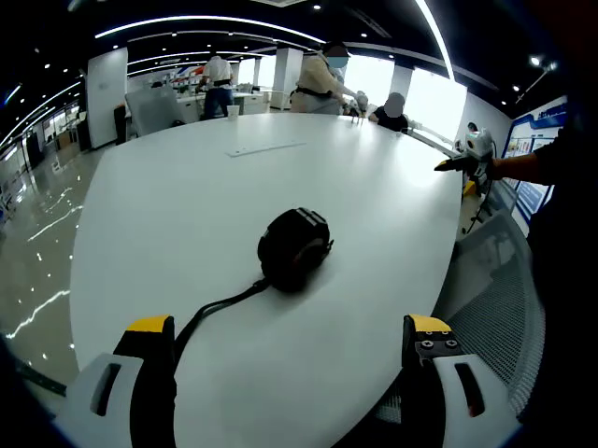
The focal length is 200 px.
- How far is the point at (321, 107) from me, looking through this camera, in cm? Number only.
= 139.4
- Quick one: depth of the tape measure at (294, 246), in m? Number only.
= 0.200
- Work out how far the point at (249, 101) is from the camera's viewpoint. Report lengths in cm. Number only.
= 246.5
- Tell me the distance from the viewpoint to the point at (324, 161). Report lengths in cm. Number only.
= 60.0
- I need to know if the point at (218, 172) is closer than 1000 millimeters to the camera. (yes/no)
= Yes.
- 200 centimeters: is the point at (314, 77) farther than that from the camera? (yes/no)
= No.
